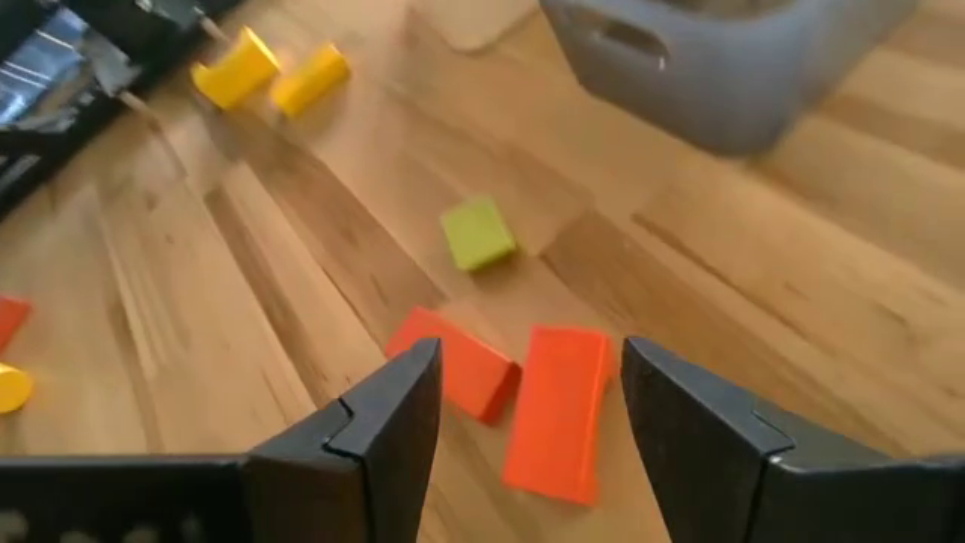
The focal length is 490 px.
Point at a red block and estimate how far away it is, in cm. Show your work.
Location: (567, 370)
Opposite edges: (547, 495), (580, 328)
Size in the image = sqrt((580 - 547)^2 + (495 - 328)^2) = 170 px
Physical size: about 6.1 cm
Distance from the camera = focal length * physical size / size in the image = 490 * 6.1 / 170 = 17.6 cm
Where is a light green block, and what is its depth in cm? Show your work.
Location: (480, 239)
Opposite edges: (450, 246), (503, 220)
Size in the image = sqrt((503 - 450)^2 + (246 - 220)^2) = 59 px
Physical size: about 2.9 cm
Distance from the camera = focal length * physical size / size in the image = 490 * 2.9 / 59 = 24.1 cm
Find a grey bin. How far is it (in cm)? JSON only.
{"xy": [718, 67], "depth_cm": 17.6}
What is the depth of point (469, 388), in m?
0.209
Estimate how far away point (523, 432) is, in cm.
18.2
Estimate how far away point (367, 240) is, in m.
0.286
